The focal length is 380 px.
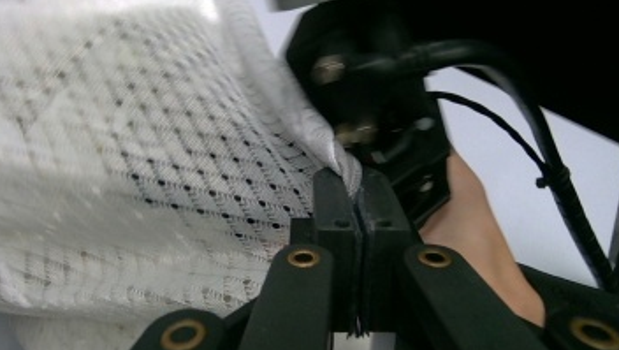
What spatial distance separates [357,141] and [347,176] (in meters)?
0.011

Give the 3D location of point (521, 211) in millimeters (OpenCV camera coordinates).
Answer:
(158, 28, 284)

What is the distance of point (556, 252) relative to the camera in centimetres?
26.3

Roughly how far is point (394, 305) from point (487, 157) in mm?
278

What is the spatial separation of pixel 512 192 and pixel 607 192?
9.4 centimetres

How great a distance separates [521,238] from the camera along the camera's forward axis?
0.872 feet

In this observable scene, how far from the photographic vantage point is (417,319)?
68mm

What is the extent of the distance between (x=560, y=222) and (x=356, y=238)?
0.879 feet

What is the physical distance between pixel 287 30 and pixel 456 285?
1.283ft

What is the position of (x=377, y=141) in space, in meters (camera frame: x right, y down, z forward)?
(0.018, -0.009, 0.101)

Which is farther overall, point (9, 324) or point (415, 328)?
point (9, 324)

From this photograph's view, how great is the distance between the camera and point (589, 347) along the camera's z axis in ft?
0.174

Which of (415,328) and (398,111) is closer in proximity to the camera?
(415,328)

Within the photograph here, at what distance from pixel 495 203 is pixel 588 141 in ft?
0.519

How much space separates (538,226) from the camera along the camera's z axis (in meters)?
0.277

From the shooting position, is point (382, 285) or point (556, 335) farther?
point (382, 285)

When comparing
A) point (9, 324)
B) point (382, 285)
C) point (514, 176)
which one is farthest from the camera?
point (514, 176)

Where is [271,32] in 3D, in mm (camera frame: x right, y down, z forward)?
(-40, -151, 405)

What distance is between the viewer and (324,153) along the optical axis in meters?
0.109

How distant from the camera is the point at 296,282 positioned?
0.214ft

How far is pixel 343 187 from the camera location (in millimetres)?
97

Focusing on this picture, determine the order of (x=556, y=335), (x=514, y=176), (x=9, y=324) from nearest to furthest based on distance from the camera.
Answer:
(x=556, y=335)
(x=9, y=324)
(x=514, y=176)

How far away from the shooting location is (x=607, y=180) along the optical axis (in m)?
0.328
